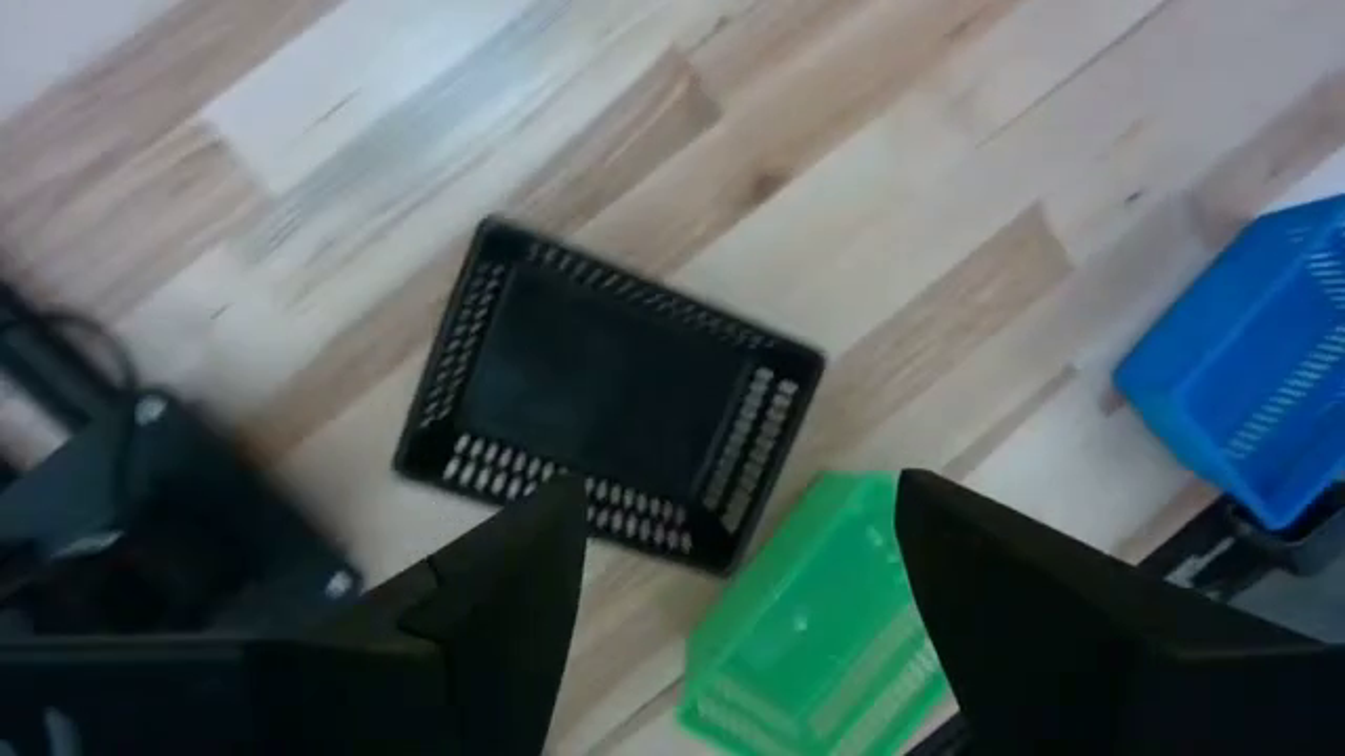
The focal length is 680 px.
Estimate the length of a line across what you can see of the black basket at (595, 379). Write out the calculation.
Physical size ~ 15.6 cm
Opposite edges: (435, 341), (777, 468)
Apparent size = sqrt((777 - 435)**2 + (468 - 341)**2) = 365 px
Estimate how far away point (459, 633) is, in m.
0.060
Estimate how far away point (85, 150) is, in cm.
27.9
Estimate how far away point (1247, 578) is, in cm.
39.8
